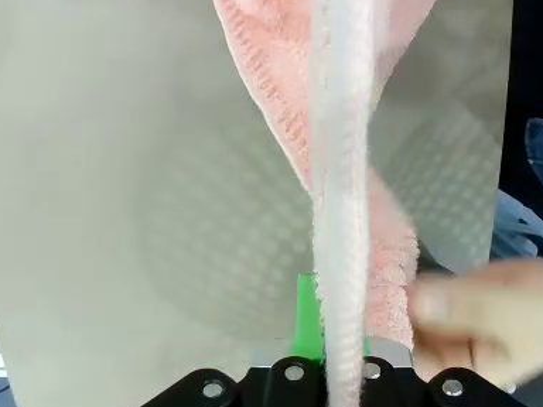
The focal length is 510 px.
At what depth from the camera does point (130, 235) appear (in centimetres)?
51.5

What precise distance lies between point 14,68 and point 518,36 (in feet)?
1.78

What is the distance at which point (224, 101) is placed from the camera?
0.49 meters

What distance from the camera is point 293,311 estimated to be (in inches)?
22.37

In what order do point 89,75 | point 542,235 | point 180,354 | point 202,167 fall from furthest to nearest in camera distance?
point 542,235
point 180,354
point 202,167
point 89,75

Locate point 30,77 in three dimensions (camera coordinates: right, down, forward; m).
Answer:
(-0.238, -0.120, 0.453)

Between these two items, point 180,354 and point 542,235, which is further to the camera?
point 542,235

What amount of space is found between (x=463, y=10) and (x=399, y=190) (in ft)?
0.68

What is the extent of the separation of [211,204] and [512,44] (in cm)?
38.5

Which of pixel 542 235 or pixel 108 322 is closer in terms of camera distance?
pixel 108 322

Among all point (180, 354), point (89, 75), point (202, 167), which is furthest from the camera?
point (180, 354)

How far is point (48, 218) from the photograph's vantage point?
49.8 cm

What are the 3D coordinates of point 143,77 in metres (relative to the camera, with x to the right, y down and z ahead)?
(-0.124, -0.120, 0.470)

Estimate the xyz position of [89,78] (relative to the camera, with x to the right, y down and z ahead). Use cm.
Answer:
(-17.7, -11.8, 46.3)

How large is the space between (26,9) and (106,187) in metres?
0.20

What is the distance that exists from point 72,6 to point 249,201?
263mm

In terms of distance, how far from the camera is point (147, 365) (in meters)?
0.56

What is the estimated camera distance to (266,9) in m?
0.41

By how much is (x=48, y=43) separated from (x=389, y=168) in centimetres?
37.2

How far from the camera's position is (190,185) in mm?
508

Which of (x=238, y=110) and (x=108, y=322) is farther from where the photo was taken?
(x=108, y=322)

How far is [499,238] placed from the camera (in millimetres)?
1422

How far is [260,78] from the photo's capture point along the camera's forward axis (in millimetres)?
427
